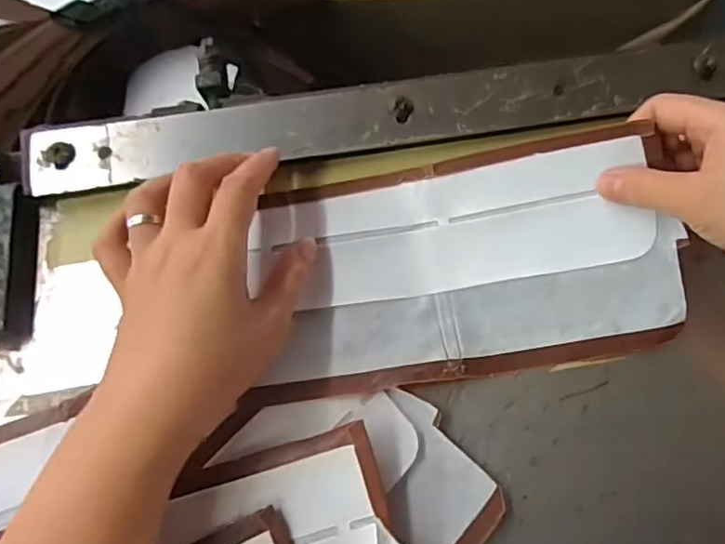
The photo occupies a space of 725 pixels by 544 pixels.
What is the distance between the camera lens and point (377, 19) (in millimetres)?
602

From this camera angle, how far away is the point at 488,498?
10.84 inches

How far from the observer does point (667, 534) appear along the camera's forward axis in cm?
26.5

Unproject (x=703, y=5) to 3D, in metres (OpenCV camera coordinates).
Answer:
(0.335, -0.264, 0.544)

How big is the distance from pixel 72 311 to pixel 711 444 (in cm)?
33.7

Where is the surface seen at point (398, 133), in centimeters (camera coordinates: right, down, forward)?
(2.1, -7.7, 33.5)

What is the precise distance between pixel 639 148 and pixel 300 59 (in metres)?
0.424

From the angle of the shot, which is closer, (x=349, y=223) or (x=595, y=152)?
(x=595, y=152)

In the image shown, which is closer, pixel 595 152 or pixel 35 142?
pixel 595 152

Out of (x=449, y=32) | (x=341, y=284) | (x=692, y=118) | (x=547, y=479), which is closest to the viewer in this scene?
(x=692, y=118)

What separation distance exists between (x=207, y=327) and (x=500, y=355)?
5.53 inches

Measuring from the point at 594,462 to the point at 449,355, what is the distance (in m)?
0.087

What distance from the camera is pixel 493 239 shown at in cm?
30.9

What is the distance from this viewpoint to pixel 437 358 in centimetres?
29.9

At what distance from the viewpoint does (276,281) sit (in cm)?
29.5

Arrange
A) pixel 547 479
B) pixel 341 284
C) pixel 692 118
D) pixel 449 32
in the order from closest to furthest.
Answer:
pixel 692 118
pixel 547 479
pixel 341 284
pixel 449 32

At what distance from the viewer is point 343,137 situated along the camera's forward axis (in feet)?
1.108

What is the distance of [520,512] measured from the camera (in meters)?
0.278

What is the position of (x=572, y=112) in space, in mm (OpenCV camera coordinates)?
(120, -91, 327)

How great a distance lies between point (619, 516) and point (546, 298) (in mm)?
109

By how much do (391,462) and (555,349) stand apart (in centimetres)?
10.0

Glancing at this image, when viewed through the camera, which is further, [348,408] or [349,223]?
[349,223]

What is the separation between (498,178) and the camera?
30.7 centimetres
